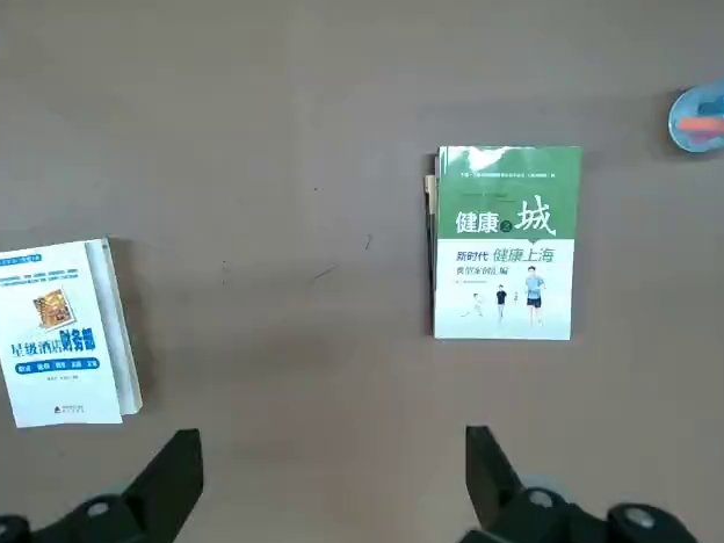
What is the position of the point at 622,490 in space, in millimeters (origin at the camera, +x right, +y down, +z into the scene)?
(372, 312, 635)

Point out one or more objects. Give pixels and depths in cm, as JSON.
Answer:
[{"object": "green-and-white book", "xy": [504, 240], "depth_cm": 55.3}, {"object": "white-and-blue book", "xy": [66, 333], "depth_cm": 57.2}]

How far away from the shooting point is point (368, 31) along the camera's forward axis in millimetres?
563

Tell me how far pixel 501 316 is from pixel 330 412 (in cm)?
26.7

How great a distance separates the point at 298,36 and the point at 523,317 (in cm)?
45.3

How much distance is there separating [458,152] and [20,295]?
58.3cm

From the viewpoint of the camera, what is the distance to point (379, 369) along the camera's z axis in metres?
0.62

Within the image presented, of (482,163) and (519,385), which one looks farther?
(519,385)

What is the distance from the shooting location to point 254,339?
61.1cm

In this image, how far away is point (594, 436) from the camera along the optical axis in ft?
2.05

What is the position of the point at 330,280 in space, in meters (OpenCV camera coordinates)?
(-0.043, 0.012, 0.601)

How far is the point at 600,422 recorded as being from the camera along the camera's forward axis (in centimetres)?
62.3

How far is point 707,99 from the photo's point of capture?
558mm

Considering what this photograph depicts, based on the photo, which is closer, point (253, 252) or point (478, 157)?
point (478, 157)

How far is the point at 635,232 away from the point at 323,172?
420 millimetres

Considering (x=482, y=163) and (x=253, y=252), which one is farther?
(x=253, y=252)

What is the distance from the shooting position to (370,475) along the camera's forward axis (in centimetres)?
63.4

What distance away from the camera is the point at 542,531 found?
85 millimetres
